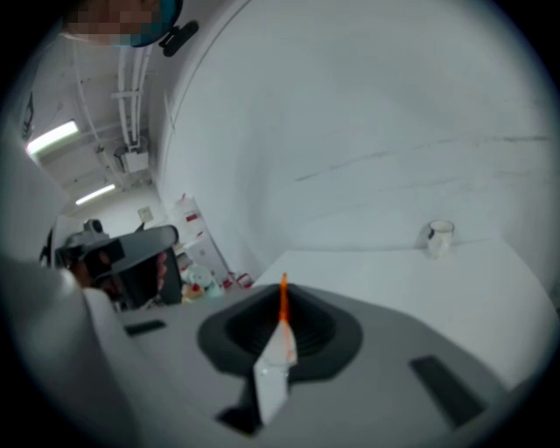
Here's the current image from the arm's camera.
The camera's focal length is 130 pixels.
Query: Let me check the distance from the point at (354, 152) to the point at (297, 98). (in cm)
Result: Roughly 27.4 centimeters.
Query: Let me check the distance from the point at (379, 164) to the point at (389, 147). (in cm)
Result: Roughly 5.6 centimeters.
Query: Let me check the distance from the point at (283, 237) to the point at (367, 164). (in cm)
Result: Roughly 48.7 centimeters.
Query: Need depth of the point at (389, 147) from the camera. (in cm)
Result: Roughly 27.5 centimeters.
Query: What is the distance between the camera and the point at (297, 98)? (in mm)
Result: Roughly 356 millimeters.
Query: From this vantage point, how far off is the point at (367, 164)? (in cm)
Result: Roughly 33.1 centimeters.
